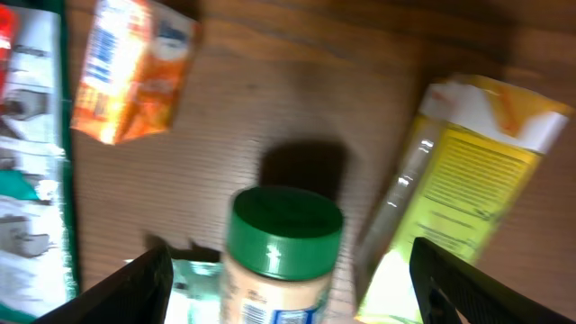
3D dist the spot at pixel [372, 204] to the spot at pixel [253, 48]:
126 millimetres
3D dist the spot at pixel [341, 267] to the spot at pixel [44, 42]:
250 millimetres
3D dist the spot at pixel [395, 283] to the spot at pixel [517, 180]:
72 millimetres
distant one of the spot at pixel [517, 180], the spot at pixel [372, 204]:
the spot at pixel [372, 204]
